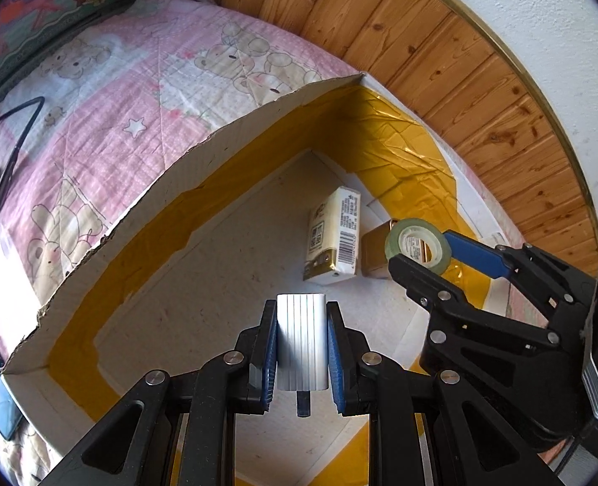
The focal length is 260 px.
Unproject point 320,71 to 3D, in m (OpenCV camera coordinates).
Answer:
(0.033, -0.257, 0.328)

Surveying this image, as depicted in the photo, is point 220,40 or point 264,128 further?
point 220,40

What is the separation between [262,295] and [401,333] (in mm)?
158

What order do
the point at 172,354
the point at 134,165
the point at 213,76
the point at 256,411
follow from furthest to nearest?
the point at 213,76, the point at 134,165, the point at 172,354, the point at 256,411

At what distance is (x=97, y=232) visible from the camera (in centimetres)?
17.4

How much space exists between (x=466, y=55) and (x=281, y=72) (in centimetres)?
29.7

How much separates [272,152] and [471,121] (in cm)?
39.9

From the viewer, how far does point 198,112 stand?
24.5 centimetres

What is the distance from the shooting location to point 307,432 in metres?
0.190

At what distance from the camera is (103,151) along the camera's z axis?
19.2 cm

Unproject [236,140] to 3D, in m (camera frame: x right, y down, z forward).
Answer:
(-0.034, -0.056, 0.130)

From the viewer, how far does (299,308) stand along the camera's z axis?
10.4cm

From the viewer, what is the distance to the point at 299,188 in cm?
25.8

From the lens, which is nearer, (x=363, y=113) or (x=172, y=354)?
(x=172, y=354)

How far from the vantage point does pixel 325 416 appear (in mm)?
200

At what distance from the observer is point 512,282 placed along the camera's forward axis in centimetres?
12.4

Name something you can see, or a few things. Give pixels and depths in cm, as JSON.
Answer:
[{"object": "open white cardboard box", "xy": [202, 157], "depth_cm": 11.4}, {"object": "ribbed silver block", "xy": [302, 339], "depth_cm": 10.1}, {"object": "tape roll", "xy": [419, 246], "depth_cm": 16.6}]

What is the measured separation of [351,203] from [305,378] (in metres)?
0.150
